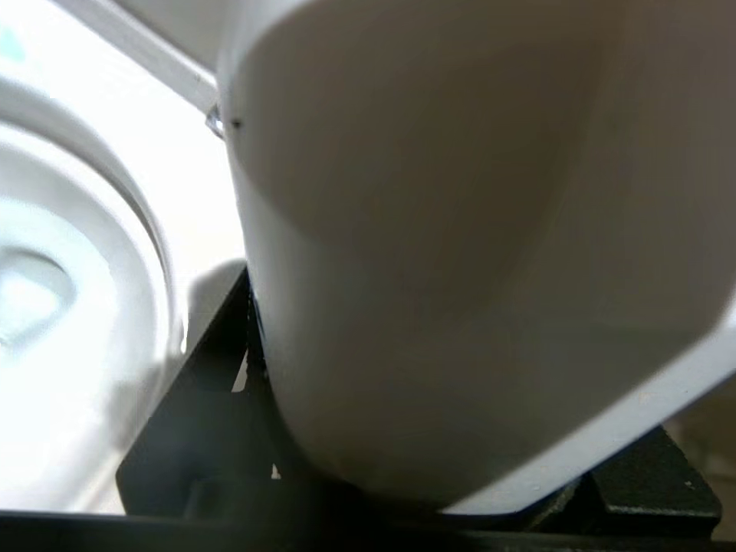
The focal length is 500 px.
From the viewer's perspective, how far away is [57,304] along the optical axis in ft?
1.314

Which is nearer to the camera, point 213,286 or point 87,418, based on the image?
point 213,286

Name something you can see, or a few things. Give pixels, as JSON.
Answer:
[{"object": "bottle", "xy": [467, 267]}]

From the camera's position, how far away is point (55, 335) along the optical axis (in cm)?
39.1

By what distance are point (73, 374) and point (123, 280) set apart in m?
0.088

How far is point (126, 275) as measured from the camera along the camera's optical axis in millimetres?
363

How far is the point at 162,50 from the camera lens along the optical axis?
0.266 m

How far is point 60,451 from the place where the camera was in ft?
1.183

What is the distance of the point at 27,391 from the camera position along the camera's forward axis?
373mm

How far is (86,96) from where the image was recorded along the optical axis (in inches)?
10.83

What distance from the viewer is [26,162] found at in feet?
1.097

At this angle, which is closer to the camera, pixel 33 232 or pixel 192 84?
pixel 192 84

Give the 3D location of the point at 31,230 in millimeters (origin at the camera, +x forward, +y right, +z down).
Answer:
(390, -276, -38)

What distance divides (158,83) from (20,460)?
29.5 centimetres

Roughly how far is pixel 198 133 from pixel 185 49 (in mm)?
52

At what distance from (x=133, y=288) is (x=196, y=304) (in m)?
0.105

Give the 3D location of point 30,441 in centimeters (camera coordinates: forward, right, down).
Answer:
(36.1, -25.7, 12.6)

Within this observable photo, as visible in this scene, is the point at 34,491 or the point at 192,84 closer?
the point at 192,84
